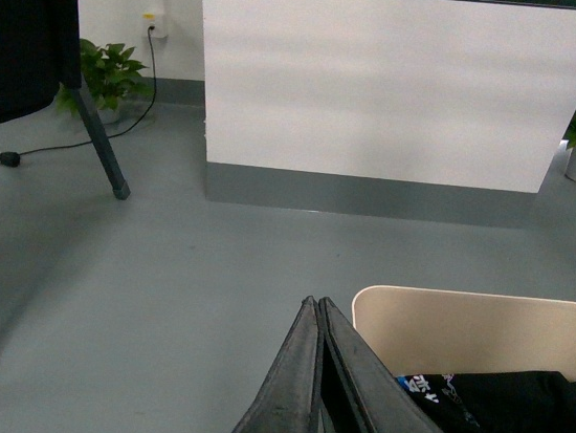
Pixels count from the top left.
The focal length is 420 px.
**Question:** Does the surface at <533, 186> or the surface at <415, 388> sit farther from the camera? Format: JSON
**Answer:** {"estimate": "surface at <533, 186>"}

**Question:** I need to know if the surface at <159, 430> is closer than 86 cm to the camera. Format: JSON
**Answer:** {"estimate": true}

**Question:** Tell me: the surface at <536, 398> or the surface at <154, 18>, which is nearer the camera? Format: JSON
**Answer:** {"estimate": "surface at <536, 398>"}

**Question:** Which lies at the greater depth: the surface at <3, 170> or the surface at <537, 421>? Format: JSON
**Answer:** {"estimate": "surface at <3, 170>"}

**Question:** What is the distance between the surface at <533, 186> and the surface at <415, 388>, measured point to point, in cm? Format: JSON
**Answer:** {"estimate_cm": 77.9}

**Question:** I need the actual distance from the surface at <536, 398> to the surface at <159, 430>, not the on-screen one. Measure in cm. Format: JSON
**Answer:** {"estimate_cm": 56.6}

